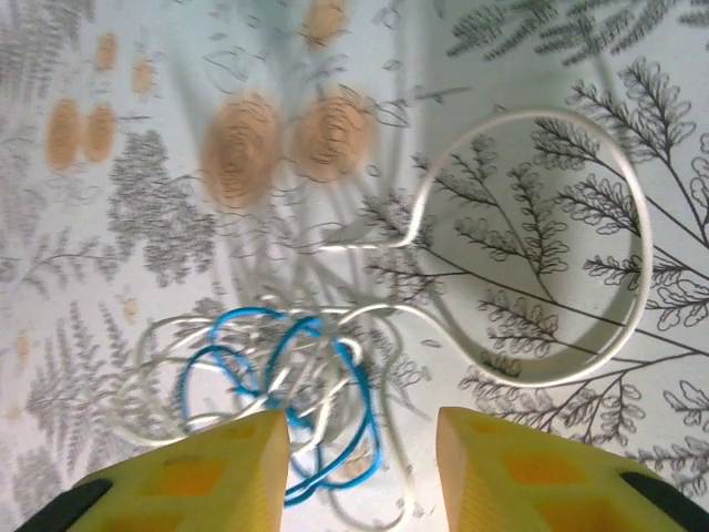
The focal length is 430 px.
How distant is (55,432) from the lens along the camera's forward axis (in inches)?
9.23

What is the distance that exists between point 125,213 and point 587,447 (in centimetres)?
20.0

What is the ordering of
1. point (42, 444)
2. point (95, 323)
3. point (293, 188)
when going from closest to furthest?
point (293, 188)
point (95, 323)
point (42, 444)

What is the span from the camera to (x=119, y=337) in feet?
0.654

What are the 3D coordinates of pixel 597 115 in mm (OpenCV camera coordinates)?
(52, -32, 93)

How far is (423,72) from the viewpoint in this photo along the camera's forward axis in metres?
0.116

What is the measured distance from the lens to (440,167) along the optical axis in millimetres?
113

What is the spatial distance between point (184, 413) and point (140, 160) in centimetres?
11.2

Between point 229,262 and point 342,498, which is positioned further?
point 229,262

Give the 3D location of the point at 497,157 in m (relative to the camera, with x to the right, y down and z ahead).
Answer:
(0.034, -0.026, 0.104)

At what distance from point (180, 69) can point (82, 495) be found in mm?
166

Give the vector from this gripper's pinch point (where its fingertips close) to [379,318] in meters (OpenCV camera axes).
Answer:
(0.005, -0.021, 0.029)

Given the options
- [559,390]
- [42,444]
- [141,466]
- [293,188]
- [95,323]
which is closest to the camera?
[141,466]

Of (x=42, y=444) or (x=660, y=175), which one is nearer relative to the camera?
(x=660, y=175)

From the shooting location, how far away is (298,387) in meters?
0.138

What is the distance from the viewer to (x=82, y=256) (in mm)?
221

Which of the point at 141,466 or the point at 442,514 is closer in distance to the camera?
the point at 141,466

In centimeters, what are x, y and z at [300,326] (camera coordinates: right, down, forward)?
(-1.8, 1.9, 13.8)

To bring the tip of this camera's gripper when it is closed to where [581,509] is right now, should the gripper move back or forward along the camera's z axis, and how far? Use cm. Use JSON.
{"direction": "back", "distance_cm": 3.4}

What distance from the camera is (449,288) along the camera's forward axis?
0.111 m

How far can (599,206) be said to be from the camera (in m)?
0.092

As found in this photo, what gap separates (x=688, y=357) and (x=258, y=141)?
0.440 feet

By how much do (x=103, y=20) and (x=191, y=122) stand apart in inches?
3.85

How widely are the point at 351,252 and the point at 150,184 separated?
0.111 m

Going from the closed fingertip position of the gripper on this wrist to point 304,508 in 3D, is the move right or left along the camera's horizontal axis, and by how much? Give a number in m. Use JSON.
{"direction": "left", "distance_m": 0.018}

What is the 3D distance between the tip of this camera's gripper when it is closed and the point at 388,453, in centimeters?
3.2

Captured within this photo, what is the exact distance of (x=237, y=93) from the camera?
0.514ft
